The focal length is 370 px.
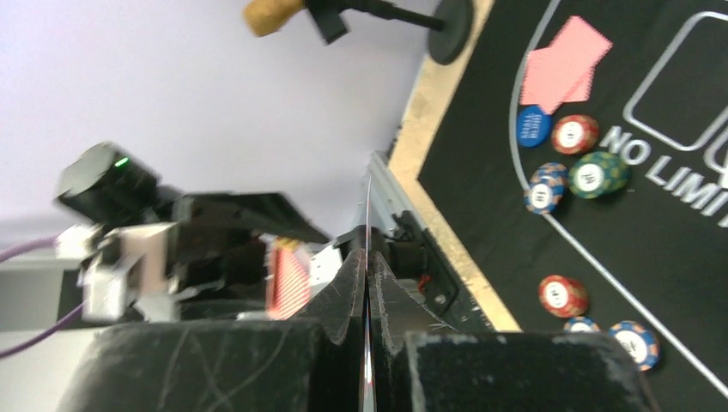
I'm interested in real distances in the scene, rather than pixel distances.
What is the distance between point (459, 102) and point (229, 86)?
39.4 centimetres

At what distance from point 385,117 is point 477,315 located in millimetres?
450

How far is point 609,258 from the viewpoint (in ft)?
1.164

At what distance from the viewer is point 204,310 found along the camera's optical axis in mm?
329

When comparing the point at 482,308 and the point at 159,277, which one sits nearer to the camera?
the point at 159,277

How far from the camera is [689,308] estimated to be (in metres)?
0.296

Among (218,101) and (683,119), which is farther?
(218,101)

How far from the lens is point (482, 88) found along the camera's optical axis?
0.524 m

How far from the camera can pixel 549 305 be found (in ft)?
1.286

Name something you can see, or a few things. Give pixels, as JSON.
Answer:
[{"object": "single card", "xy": [367, 215]}]

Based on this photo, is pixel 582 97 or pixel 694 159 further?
pixel 582 97

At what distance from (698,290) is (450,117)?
389mm

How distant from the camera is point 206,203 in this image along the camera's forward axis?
297 millimetres

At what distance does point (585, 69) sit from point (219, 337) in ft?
1.479

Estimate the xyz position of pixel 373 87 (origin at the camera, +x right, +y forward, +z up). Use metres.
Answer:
(0.004, 0.731, 0.243)

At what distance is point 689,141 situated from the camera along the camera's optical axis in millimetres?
299

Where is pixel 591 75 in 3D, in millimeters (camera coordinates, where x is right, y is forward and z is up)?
(225, 377, 139)

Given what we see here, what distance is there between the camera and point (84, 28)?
534 mm
